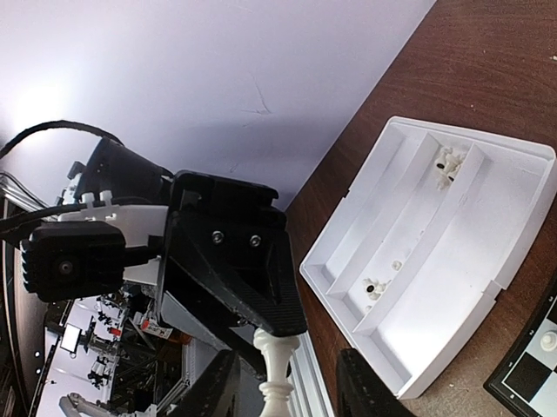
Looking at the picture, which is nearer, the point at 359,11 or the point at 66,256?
the point at 66,256

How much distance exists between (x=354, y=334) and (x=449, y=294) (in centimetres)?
11.9

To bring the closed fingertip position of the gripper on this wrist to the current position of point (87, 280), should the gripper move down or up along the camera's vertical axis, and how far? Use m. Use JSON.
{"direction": "up", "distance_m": 0.018}

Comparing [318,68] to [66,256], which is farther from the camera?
[318,68]

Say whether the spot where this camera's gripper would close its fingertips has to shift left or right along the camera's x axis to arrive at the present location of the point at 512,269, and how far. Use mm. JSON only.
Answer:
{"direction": "right", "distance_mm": 205}

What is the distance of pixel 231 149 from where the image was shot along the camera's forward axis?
631mm

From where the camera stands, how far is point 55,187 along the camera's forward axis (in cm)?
58.6

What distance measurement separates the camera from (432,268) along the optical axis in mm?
300

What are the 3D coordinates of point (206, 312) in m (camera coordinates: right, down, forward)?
(-0.040, 0.055, 0.144)

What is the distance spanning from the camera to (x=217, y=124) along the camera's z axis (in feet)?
1.969

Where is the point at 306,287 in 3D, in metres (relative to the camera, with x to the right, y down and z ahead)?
(0.041, 0.141, 0.494)

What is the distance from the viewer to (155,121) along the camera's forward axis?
568 millimetres

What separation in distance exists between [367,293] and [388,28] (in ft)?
1.854

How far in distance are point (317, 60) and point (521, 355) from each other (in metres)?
0.608

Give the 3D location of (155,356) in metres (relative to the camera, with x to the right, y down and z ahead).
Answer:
(-1.460, 1.726, 2.870)

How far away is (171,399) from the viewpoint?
721 mm

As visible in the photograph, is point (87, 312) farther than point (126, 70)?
Yes

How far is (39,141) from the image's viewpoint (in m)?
0.523

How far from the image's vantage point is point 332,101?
0.619 m

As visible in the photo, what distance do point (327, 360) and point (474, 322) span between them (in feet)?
0.727

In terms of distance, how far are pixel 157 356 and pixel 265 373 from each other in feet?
11.609

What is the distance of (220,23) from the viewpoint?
505mm

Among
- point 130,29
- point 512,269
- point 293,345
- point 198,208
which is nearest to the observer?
point 293,345

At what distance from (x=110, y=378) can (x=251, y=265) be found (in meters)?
3.602

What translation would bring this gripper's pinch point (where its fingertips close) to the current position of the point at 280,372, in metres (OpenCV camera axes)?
(-0.002, 0.006, 0.004)

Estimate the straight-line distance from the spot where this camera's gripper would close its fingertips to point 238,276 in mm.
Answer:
43

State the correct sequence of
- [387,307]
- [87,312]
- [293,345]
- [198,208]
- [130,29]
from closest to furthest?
[293,345], [198,208], [387,307], [130,29], [87,312]
